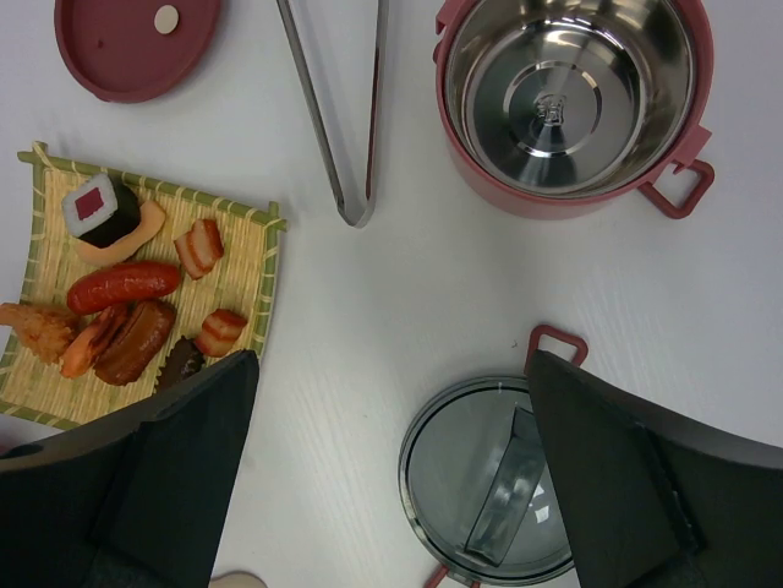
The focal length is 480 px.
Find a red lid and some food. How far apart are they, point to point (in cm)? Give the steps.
Red lid: at (135, 43), depth ≈ 36.3 cm
Food: at (122, 284), depth ≈ 34.4 cm
Difference in the image plane ≈ 18.5 cm
Depth difference = 36.3 - 34.4 = 1.9 cm
Distance = sqrt(difference in the image plane^2 + depth difference^2) = sqrt(18.5^2 + 1.9^2) = 18.6 cm
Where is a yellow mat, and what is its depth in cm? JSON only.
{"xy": [43, 257], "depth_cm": 38.0}
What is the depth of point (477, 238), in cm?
33.1
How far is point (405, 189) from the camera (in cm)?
33.8
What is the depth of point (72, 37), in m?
0.372
